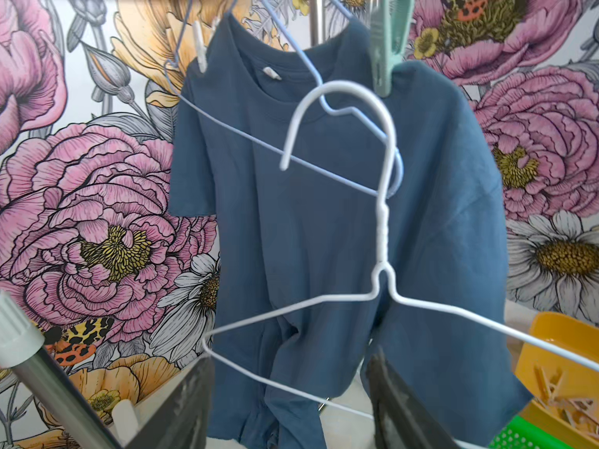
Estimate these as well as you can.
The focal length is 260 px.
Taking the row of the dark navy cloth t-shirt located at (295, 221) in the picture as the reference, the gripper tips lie below it.
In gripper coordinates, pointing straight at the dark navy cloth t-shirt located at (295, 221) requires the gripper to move down.
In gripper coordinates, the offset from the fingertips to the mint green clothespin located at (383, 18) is 56mm to the right, 122mm up and 136mm forward.
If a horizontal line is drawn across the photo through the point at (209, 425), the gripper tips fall above it.
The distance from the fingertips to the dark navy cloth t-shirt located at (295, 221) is 254mm.
